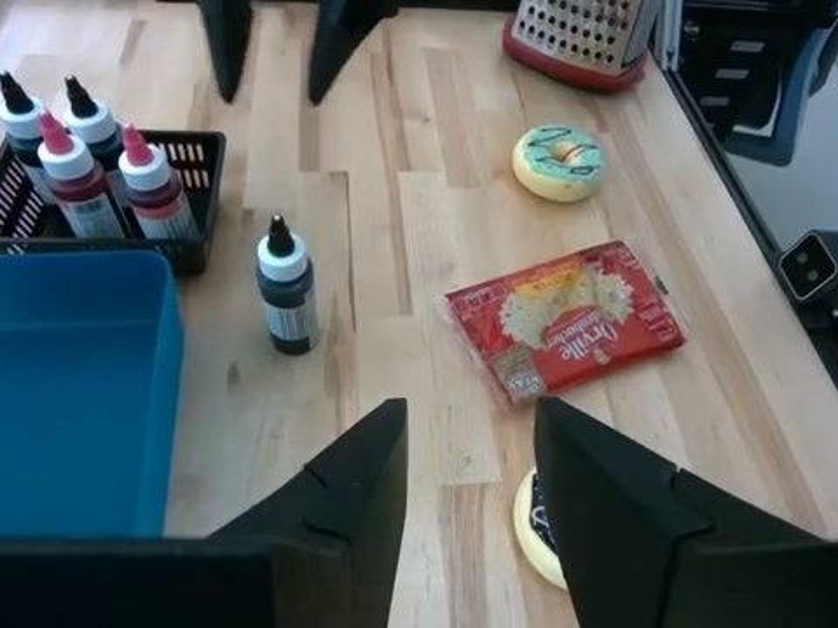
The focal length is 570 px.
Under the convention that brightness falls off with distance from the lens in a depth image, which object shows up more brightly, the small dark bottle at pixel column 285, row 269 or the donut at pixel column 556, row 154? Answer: the small dark bottle
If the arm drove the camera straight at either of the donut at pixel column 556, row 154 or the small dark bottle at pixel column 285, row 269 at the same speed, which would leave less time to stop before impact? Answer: the small dark bottle
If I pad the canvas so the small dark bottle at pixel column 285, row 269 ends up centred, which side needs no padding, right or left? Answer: right
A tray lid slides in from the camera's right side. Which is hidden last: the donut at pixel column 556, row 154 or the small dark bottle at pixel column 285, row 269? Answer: the small dark bottle
